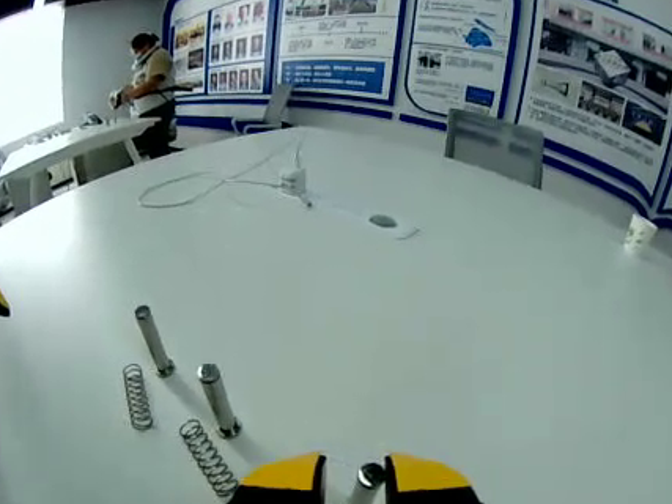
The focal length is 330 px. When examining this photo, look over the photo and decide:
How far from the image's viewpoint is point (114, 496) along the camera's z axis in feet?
0.403

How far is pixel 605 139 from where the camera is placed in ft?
4.470

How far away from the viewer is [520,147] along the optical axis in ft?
3.812

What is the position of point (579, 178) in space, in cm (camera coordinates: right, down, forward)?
(142.8, -49.8, 155.6)

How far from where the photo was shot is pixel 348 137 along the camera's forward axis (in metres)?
1.068

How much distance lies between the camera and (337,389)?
21.5 centimetres

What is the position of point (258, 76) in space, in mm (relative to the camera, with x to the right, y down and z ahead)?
(-747, -1702, 2809)

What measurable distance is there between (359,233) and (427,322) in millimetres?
176

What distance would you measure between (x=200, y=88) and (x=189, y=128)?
0.616 m

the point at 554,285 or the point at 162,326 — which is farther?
the point at 554,285

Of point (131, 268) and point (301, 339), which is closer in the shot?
point (301, 339)

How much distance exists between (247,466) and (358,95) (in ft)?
8.272

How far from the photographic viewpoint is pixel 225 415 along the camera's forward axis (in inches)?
6.60

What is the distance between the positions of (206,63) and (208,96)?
0.417 m

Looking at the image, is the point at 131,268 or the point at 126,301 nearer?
the point at 126,301

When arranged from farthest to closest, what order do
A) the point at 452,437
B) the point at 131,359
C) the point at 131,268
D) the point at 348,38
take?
1. the point at 348,38
2. the point at 131,268
3. the point at 131,359
4. the point at 452,437

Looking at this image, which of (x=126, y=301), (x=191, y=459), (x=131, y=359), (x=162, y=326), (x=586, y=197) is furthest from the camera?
(x=586, y=197)

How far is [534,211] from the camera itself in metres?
0.613

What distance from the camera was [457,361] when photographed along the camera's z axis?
0.243m

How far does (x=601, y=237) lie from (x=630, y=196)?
1425mm

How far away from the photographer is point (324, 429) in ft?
0.614

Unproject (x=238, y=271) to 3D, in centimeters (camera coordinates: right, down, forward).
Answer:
(-10.2, 1.9, 33.6)

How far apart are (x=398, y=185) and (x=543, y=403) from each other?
0.500 metres
